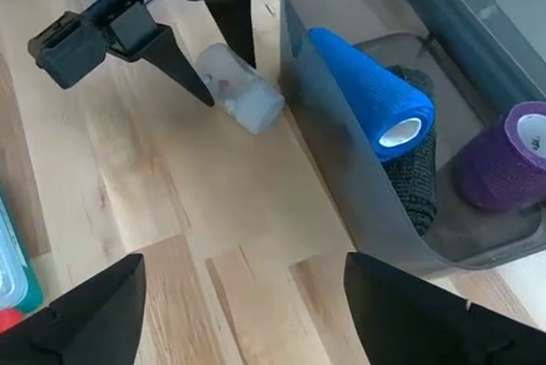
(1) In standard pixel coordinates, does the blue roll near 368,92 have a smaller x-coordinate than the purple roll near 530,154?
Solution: Yes.
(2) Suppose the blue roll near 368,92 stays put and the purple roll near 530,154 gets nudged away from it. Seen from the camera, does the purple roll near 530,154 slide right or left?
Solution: Right.
